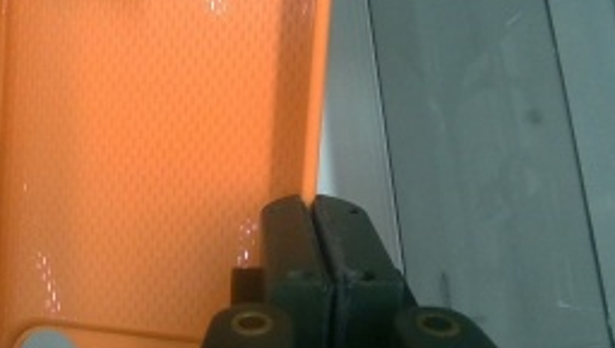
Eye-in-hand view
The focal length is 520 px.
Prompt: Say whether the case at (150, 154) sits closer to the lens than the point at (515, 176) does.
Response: Yes.

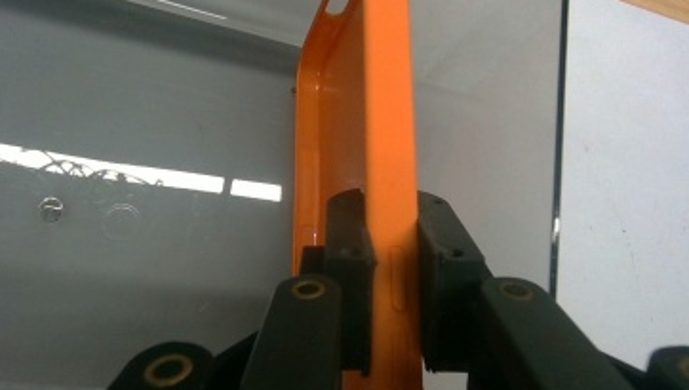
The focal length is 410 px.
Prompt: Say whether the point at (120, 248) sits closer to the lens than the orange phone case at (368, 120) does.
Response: No.

